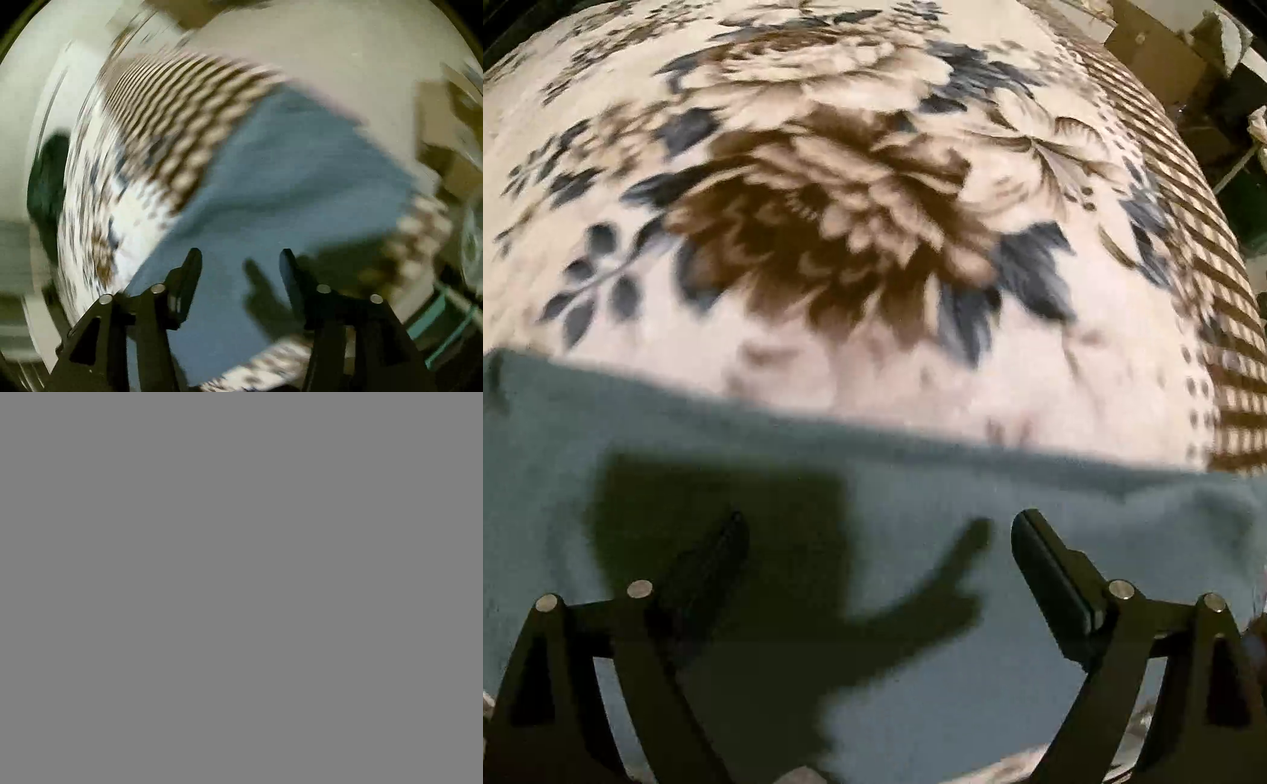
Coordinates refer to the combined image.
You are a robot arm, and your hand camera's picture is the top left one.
Could you estimate how far point (130,314) is from the camera? Tell me briefly.
Estimated at 0.063 metres.
